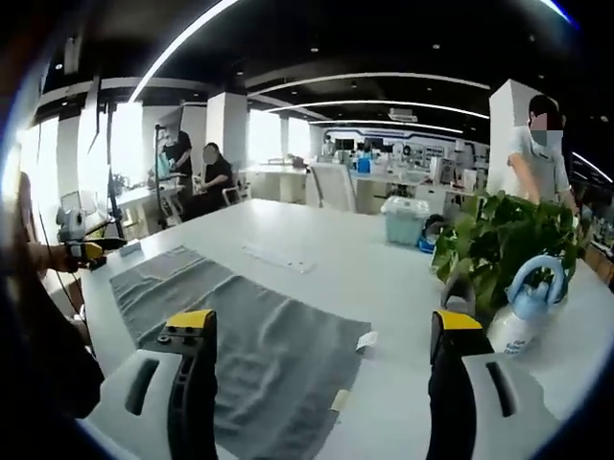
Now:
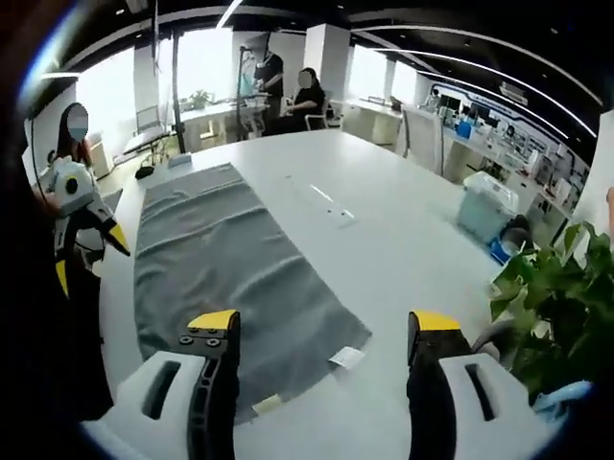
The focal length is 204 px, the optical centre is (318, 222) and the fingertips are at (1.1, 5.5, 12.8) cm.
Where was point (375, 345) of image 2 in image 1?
[378, 326]
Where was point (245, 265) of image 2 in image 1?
[253, 320]
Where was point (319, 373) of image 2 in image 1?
[357, 360]
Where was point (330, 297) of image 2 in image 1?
[330, 316]
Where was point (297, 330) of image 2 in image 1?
[323, 343]
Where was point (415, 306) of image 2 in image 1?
[391, 300]
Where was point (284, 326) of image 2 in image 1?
[314, 343]
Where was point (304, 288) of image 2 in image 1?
[309, 318]
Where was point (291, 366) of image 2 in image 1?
[336, 366]
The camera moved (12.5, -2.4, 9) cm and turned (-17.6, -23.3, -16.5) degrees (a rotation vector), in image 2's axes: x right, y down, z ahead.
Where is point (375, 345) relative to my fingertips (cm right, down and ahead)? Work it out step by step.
Same point in image 1: (378, 326)
Lens distortion: too large to triangulate
Depth ≈ 24.1 cm
Right of the camera ≈ 8.1 cm
Down from the camera ≈ 17.4 cm
From the fingertips = (right, down, depth) - fingertips = (8.1, 17.4, 24.1) - (1.1, 5.5, 12.8) = (7.0, 11.9, 11.3) cm
Would the fingertips close on that exact spot? no
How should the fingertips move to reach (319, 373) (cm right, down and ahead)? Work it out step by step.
Same point in image 1: (357, 360)
Lens distortion: significant, but it mostly cancels in the depth
Without the rotation = (357, 360) rotated by (17.6, 23.3, 16.5) degrees = (406, 310)
Disparity in x = 406 - 319 = 87 px
Pixels from centre = 406 - 318 = 88 px
Depth = (focal length · move right - pixels from centre · move ahead) / disparity = (204 · 12.5 - 88 · 9) / 87 = (2550 - 792) / 87 = 1758 / 87 = 20.2 cm
Right of the camera ≈ 0.2 cm
Down from the camera ≈ 18.8 cm
From the fingertips = (right, down, depth) - fingertips = (0.2, 18.8, 20.2) - (1.1, 5.5, 12.8) = (-0.9, 13.3, 7.4) cm
Would the fingertips close on that exact spot? no
